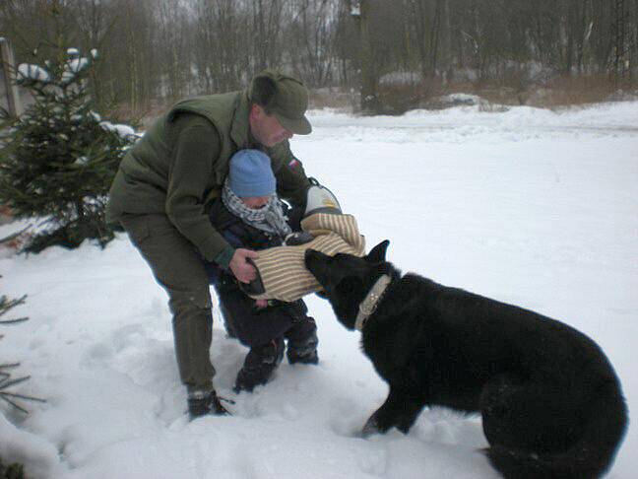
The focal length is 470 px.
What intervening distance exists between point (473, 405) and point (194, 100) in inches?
73.7

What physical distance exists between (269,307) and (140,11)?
1082 inches

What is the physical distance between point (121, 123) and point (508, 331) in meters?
5.17

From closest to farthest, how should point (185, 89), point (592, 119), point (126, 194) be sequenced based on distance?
point (126, 194) → point (592, 119) → point (185, 89)

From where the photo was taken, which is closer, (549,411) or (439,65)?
(549,411)

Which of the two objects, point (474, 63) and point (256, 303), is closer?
point (256, 303)

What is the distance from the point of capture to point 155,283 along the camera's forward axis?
4012 mm

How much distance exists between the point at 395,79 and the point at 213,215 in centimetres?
2492

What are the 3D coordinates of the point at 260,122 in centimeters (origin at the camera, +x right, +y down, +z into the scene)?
(-27, -54, 219)

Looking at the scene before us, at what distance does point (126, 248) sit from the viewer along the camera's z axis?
5004 mm

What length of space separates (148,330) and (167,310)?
0.30 meters

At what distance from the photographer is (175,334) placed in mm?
2369

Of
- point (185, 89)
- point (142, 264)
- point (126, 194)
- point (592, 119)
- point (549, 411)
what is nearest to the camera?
point (549, 411)

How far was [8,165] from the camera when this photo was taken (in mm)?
4477

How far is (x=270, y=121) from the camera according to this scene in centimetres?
217

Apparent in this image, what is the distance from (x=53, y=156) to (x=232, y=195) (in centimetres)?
332

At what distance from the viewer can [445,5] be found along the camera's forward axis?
28.6m

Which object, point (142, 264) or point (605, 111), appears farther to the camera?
point (605, 111)

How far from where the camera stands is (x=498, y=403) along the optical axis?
192 cm

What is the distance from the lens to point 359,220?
5.59m

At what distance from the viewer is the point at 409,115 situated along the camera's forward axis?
62.7 ft

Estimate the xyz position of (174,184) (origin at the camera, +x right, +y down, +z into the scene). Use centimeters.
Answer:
(-64, -24, 210)

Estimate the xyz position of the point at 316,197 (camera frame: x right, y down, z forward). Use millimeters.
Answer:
(-14, -234, 2656)
